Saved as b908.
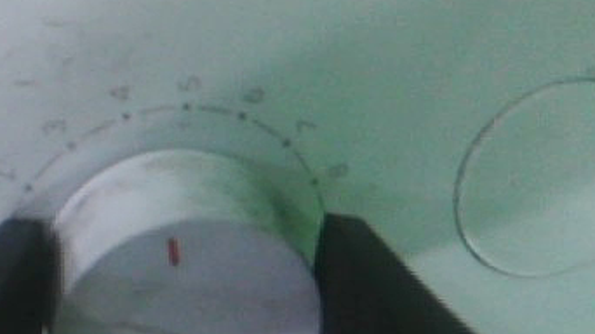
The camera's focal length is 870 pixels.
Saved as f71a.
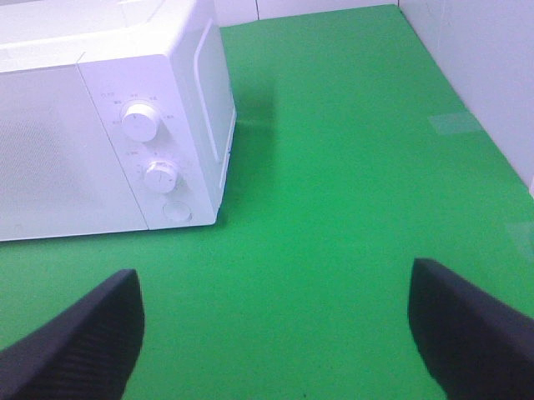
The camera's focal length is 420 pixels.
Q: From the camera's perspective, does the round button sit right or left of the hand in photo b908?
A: right
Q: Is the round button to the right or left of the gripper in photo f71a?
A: left
